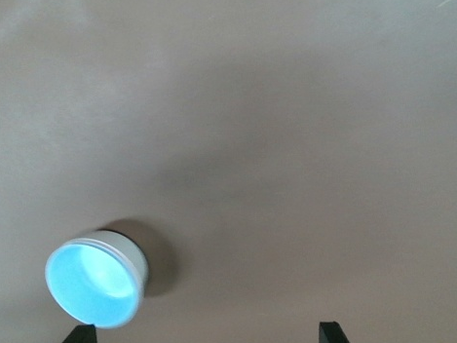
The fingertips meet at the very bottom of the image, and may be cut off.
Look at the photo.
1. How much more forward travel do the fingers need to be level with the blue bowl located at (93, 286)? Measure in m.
0.335 m
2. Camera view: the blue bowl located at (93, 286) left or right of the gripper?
left
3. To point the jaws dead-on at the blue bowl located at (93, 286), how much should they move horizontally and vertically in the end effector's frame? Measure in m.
left by 0.176 m, then down by 0.109 m
